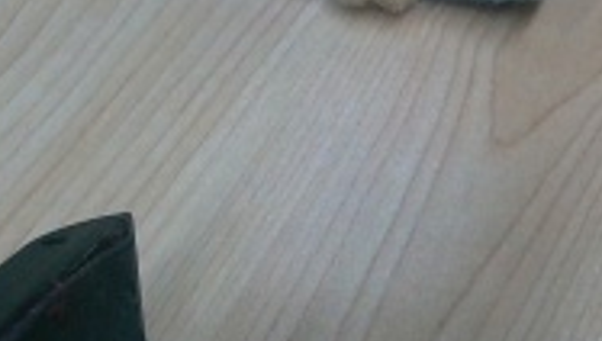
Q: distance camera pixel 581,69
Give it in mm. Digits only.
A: 139
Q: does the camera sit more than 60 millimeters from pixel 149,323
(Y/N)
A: Y
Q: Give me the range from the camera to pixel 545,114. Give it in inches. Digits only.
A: 5.3
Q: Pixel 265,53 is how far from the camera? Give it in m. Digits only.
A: 0.157
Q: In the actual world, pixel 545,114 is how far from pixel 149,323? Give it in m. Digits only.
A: 0.084
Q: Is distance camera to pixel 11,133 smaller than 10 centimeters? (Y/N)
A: N
